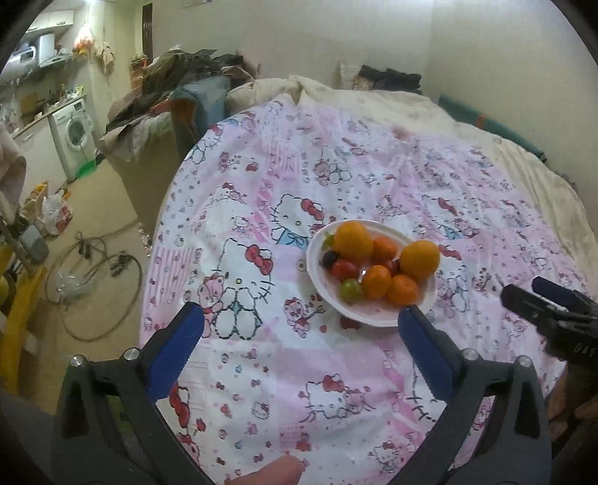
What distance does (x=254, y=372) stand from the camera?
0.669ft

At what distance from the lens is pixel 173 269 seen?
0.315m

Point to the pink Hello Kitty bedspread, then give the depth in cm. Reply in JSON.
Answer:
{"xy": [299, 392], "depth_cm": 19.6}

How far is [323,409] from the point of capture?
18.3 centimetres

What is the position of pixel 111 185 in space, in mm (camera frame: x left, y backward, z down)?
(1436, -1284, -410)

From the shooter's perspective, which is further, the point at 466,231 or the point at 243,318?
the point at 466,231

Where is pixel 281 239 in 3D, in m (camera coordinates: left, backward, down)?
(0.029, -0.346, -0.001)

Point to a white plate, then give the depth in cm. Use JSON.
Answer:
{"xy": [378, 317], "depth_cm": 27.0}

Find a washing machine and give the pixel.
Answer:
(75, 131)

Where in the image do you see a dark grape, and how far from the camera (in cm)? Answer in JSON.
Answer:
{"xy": [330, 258], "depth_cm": 32.0}

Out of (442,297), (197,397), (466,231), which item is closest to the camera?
(197,397)

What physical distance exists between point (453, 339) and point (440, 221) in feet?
0.862

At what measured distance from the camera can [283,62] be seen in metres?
1.190

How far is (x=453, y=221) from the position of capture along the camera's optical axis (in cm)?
42.2

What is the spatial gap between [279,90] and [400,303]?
0.945 metres

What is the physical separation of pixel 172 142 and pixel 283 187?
0.444 meters

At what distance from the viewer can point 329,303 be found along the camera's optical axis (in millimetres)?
259

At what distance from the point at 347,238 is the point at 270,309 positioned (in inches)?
5.51

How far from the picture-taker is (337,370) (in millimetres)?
223

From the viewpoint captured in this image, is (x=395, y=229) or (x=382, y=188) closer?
(x=395, y=229)

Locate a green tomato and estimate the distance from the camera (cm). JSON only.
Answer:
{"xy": [350, 290], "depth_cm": 28.5}

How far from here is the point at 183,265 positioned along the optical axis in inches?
12.37
